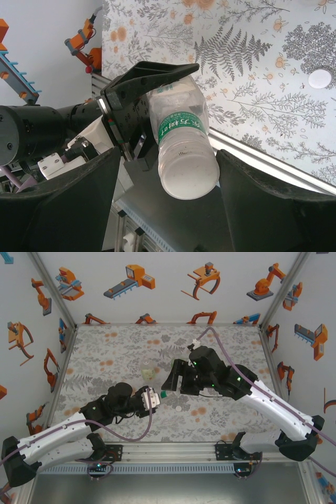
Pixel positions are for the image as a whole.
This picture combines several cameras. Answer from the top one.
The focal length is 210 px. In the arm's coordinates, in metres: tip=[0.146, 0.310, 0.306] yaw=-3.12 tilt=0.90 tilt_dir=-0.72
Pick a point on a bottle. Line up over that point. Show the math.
Bottle: at (181, 126)
Going straight down, the gripper lands at: (166, 151)
Gap right in the image ≈ 0.000 m
Gap up in the image ≈ 0.015 m
Image right, in the arm's axes = (cos(yaw), sin(yaw)) = (cos(-3.12), sin(-3.12)) = (-1.000, -0.022)
Image up, in the arm's axes = (-sin(yaw), cos(yaw)) = (0.022, -1.000)
Move = gap right × image right + gap up × image up = 0.000 × (-1.000, -0.022) + 0.015 × (0.022, -1.000) = (0.000, -0.015) m
Goal = tip + move = (0.146, 0.310) + (0.000, -0.015) = (0.146, 0.295) m
Distance to move = √(0.000² + (-0.015)²) = 0.015 m
Lined up already (within 0.02 m)? 0.015 < 0.02, so yes
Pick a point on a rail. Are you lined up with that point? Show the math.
Rail: at (258, 159)
Going straight down, the gripper lands at: (166, 151)
Gap right in the image ≈ -0.027 m (measured in the arm's xy plane; from this camera angle, the point appears right of the landing spot)
Gap up in the image ≈ -0.128 m
Image right, in the arm's axes = (cos(yaw), sin(yaw)) = (cos(-3.12), sin(-3.12)) = (-1.000, -0.022)
Image up, in the arm's axes = (-sin(yaw), cos(yaw)) = (0.022, -1.000)
Move = gap right × image right + gap up × image up = -0.027 × (-1.000, -0.022) + (-0.128) × (0.022, -1.000) = (0.024, 0.129) m
Goal = tip + move = (0.146, 0.310) + (0.024, 0.129) = (0.170, 0.439) m
Distance to move = √(0.024² + 0.129²) = 0.131 m
Lined up (within 0.02 m)? 0.131 ≥ 0.02, so no
